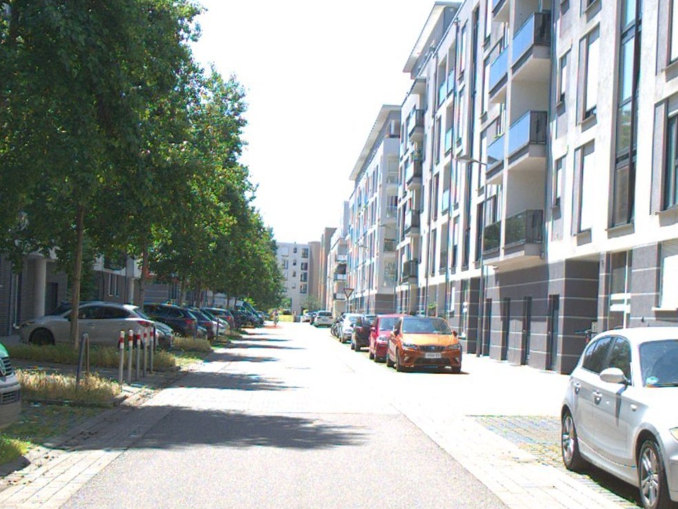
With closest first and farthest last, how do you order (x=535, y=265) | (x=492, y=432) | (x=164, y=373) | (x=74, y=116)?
(x=492, y=432) → (x=74, y=116) → (x=164, y=373) → (x=535, y=265)

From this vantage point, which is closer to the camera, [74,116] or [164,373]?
[74,116]

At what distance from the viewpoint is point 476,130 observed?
46902 mm

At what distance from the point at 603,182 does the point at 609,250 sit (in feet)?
5.64

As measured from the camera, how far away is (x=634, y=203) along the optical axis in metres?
24.9

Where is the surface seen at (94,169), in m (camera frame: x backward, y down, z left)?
(-17.52, -1.28, 3.88)

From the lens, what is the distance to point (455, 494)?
9409mm

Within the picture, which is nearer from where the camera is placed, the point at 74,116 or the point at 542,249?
the point at 74,116

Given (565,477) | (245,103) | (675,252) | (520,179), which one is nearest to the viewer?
(565,477)

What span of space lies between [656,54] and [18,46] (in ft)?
43.9

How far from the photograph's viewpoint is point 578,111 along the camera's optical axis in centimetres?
3051

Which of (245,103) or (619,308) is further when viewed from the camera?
(245,103)

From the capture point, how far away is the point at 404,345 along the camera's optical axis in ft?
96.8

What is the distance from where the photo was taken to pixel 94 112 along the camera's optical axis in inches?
754

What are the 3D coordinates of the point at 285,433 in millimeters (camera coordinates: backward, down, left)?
(-13738, 2138, 668)

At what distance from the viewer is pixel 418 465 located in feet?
36.3

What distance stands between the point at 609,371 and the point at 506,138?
92.2 feet

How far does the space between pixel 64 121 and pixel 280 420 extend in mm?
5692

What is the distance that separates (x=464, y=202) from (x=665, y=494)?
4130cm

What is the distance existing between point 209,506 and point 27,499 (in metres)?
1.47

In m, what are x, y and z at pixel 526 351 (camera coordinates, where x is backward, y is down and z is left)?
(-35.97, 3.00, -6.05)

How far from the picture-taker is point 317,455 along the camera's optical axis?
11771mm

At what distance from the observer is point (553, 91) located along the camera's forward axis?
33.5 metres
